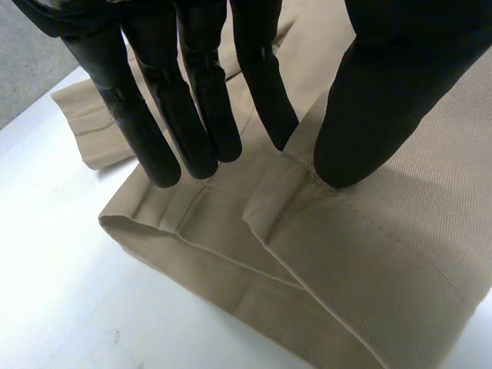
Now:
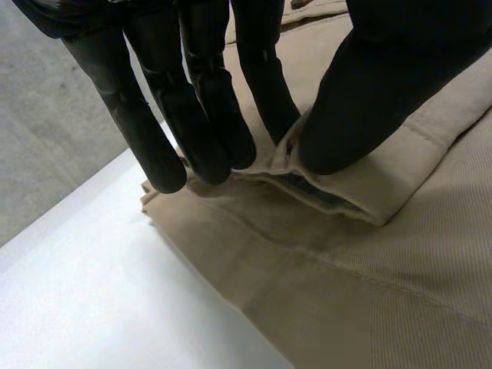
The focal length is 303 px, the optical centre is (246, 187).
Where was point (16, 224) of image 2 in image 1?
[65, 65]
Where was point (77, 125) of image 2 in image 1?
out of view
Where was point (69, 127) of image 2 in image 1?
out of view
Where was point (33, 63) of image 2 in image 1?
out of view
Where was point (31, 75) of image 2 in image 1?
out of view
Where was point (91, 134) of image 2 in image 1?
out of view
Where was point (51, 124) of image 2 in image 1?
out of view
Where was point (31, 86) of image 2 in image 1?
out of view
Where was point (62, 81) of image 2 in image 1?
out of view
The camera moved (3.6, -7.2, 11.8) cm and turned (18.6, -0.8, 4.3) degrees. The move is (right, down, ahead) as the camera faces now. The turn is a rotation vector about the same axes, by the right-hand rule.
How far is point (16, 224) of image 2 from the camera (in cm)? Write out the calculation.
Same point in image 1: (65, 65)
Lens distortion: small
Corrected for the turn = (65, 65) rotated by (-18.6, 0.8, -4.3) degrees = (78, 182)
Disparity in x = 78 − 16 = 62 px
Pixels from centre = 78 − 246 = -168 px
Depth = (focal length × move right − pixels from centre × move ahead) ÷ disparity = (303 × 3.6 − (-168) × 11.8) ÷ 62 = (1090.8 − (-1982.4)) ÷ 62 = 3073.2 ÷ 62 = 49.6 cm
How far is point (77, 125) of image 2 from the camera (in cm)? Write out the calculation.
Same point in image 1: out of view, so can't triangulate
Depth ≈ 54.7 cm
